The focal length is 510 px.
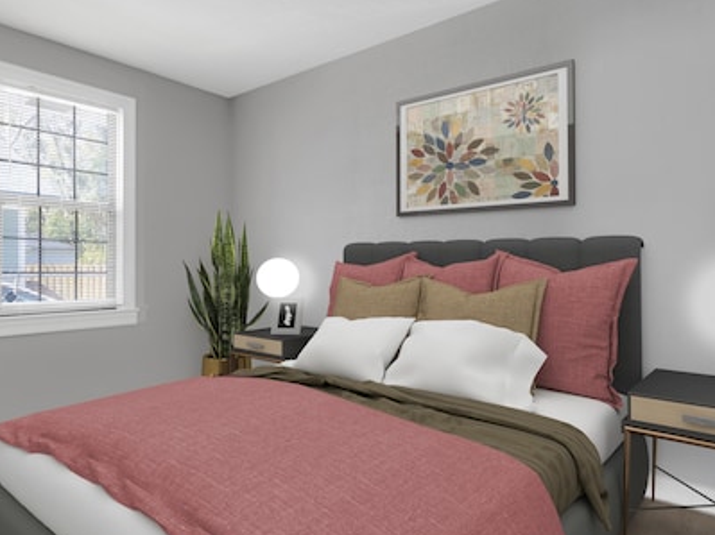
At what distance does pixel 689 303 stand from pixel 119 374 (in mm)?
3618

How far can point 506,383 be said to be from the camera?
6.63 ft

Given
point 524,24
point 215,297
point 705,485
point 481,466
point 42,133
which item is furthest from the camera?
point 215,297

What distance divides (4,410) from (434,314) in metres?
2.80

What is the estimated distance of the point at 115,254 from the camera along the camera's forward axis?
12.4 ft

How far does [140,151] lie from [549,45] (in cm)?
293

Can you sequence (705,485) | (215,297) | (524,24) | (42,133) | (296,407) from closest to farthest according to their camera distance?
(296,407) → (705,485) → (524,24) → (42,133) → (215,297)

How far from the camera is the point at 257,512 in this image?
3.56 feet

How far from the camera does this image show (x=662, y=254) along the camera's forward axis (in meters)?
2.47

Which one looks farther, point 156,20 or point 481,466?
point 156,20

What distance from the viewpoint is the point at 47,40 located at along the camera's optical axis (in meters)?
3.30

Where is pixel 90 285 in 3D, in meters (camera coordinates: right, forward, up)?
(-1.99, 3.67, -0.13)

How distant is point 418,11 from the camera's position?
303 centimetres

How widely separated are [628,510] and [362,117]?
2.71 meters

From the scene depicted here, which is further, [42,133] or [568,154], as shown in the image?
[42,133]

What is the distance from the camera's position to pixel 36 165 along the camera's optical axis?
3.34 m

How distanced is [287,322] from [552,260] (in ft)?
6.38

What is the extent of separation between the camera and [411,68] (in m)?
3.31

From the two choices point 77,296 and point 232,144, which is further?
point 232,144

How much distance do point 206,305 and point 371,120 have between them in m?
1.95

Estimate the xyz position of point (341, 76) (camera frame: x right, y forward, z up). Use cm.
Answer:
(-13, 370, 141)

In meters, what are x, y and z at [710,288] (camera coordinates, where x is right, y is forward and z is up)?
(1.55, 2.35, -0.09)

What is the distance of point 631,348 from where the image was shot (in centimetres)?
244
